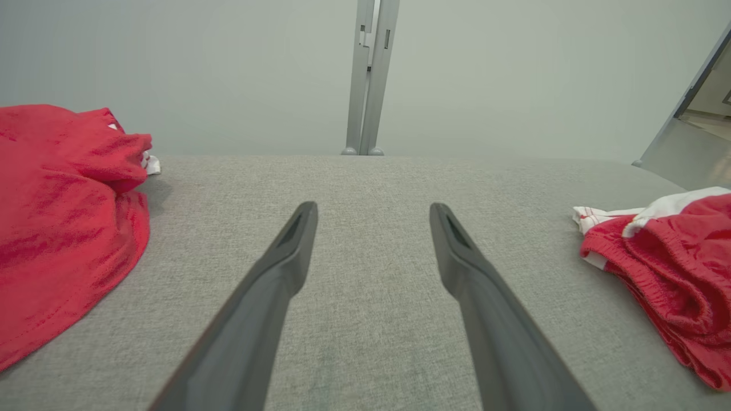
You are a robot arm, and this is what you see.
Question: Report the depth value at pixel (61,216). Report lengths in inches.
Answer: About 6.3 in from the camera.

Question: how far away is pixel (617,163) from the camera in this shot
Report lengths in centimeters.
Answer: About 49.4 cm from the camera.

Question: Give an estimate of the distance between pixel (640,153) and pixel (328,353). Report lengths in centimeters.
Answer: 124.4 cm

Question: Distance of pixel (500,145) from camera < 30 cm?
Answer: no

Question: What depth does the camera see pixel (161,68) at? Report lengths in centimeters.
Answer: 50.8 cm from the camera.

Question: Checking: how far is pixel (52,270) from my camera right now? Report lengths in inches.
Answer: 6.0 in from the camera.

